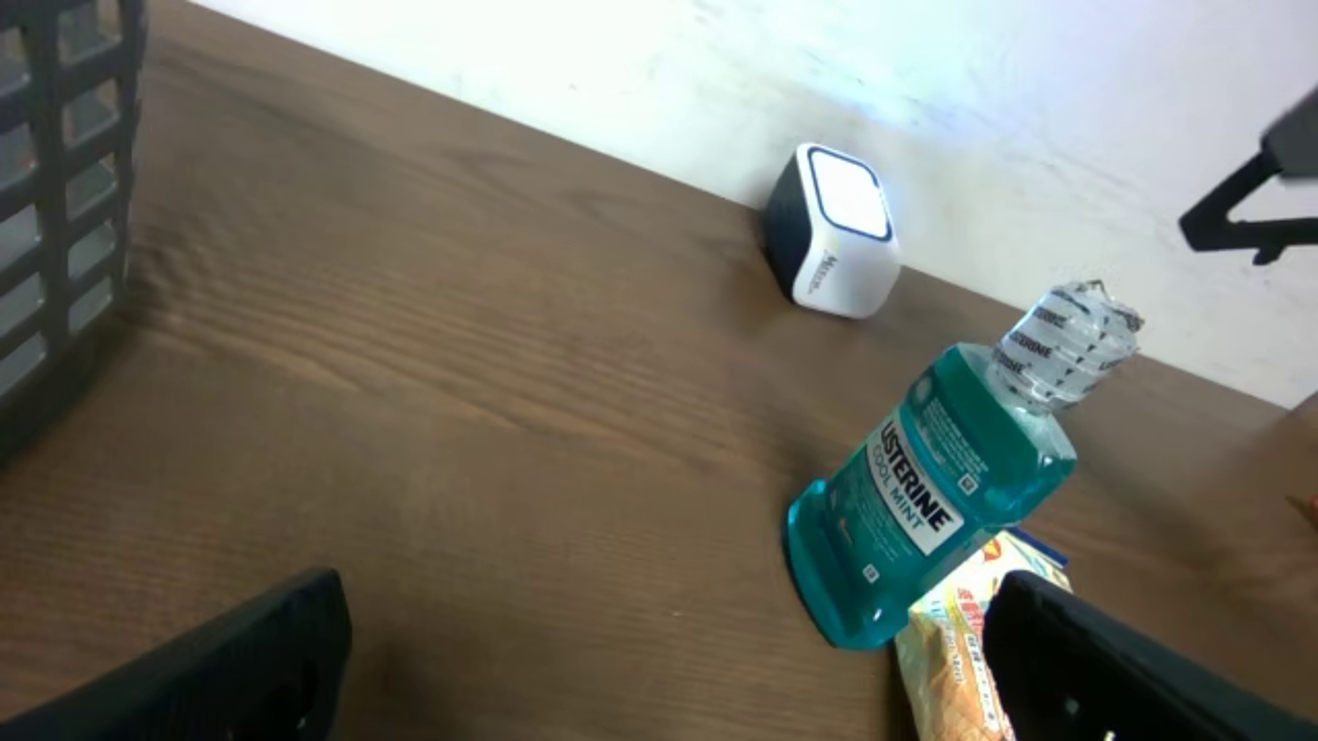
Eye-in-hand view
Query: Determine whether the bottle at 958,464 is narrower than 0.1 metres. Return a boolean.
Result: True
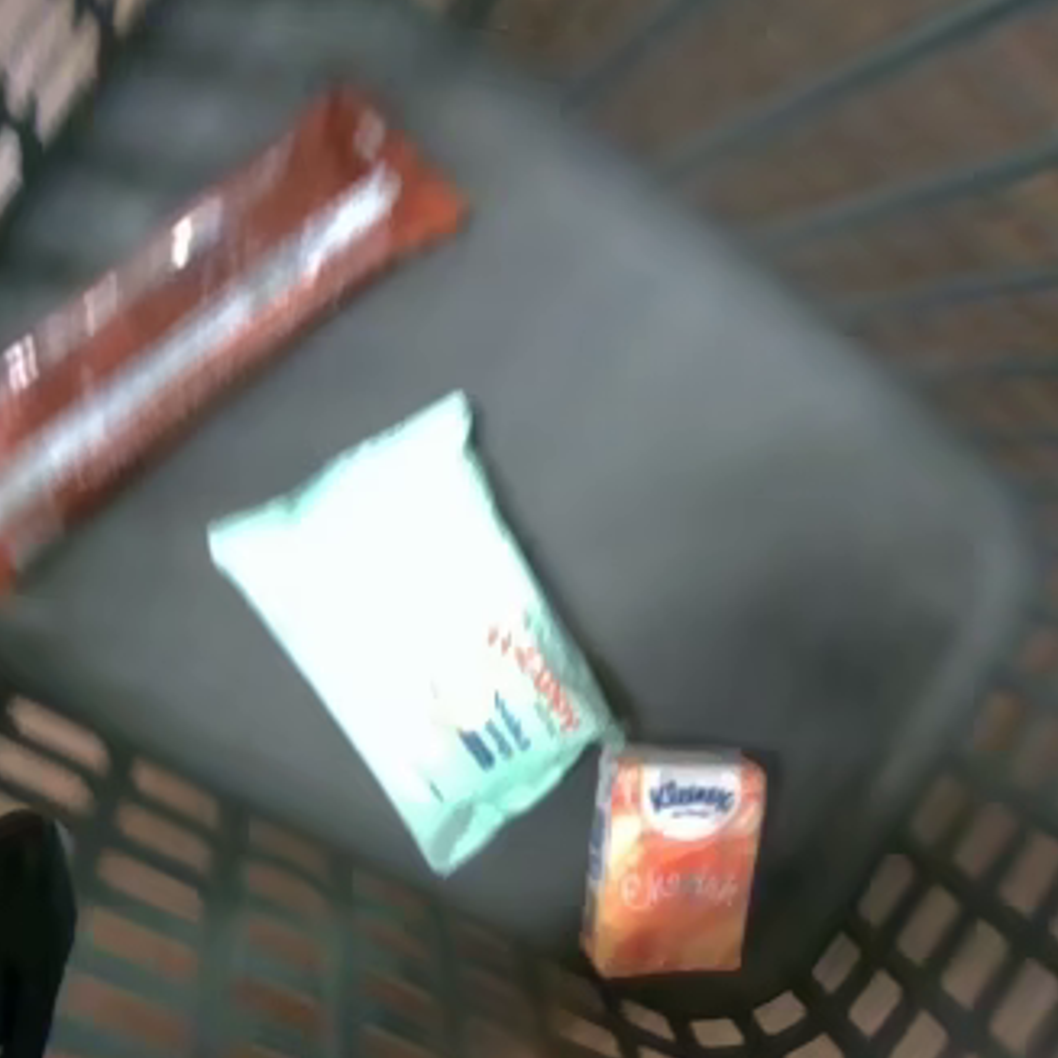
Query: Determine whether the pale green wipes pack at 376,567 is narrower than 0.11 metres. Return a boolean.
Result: True
